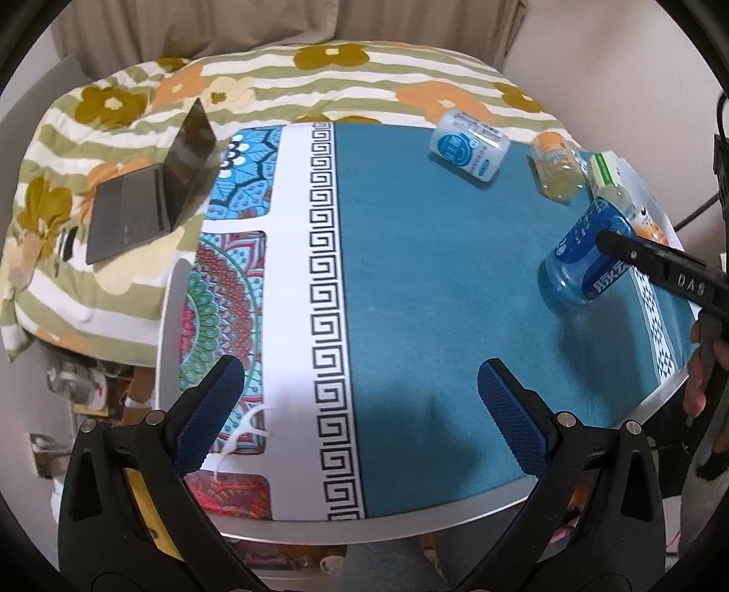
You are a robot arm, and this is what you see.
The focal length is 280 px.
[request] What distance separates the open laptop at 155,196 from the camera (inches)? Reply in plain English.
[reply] In this image, the depth of the open laptop at 155,196 is roughly 19.0 in.
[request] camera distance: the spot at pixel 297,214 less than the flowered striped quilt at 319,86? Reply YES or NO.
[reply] YES.
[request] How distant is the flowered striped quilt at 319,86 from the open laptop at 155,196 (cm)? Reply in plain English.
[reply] The open laptop at 155,196 and the flowered striped quilt at 319,86 sit about 52.8 cm from each other.
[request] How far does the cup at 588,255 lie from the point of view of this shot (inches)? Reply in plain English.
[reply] The z-distance from the camera to the cup at 588,255 is 6.8 in.
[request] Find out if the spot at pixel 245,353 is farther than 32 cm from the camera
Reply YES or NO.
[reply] NO.
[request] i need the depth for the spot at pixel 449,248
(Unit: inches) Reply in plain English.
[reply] Looking through the camera, the spot at pixel 449,248 is about 9.5 in away.
